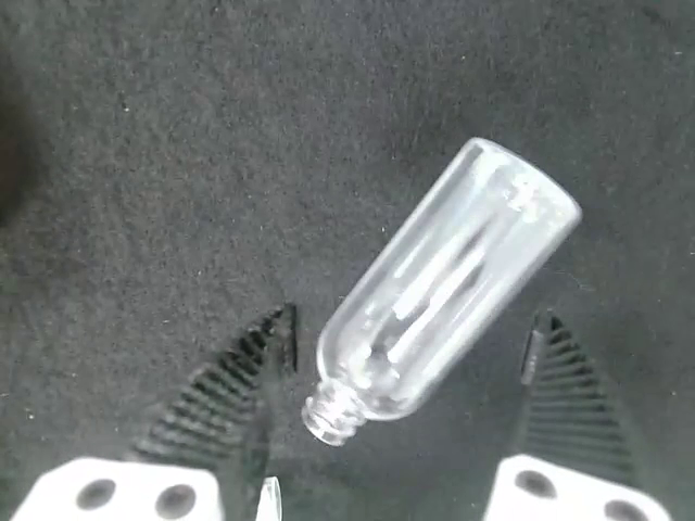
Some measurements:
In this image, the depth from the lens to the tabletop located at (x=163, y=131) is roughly 17.2cm.
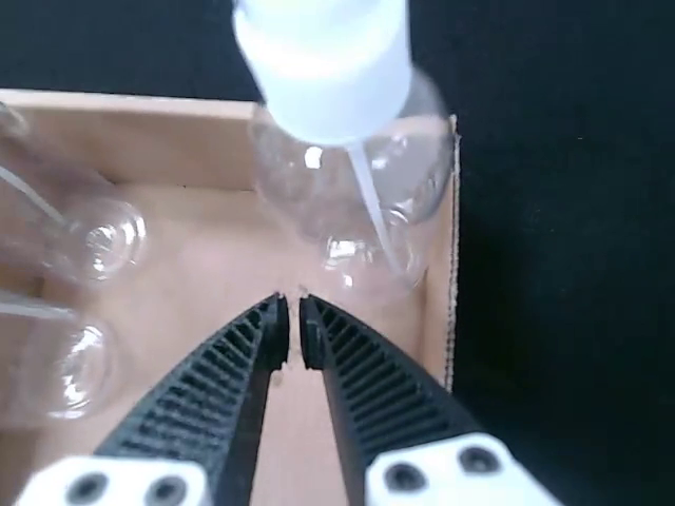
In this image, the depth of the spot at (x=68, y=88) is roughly 21.5cm.
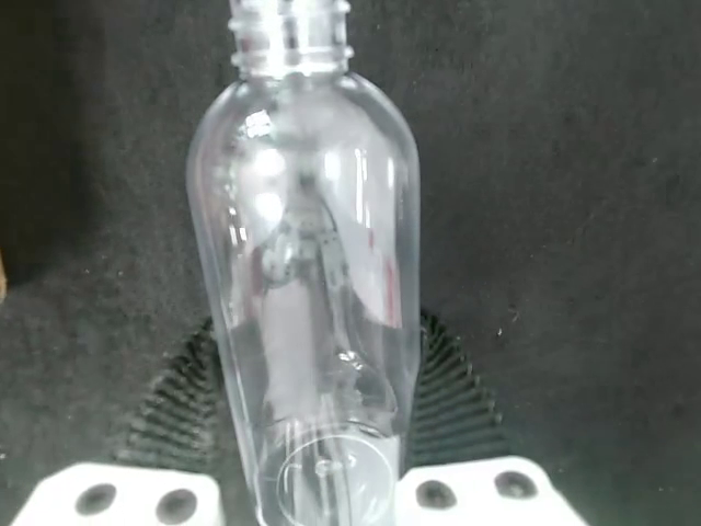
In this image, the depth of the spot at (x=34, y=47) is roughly 13.0cm.
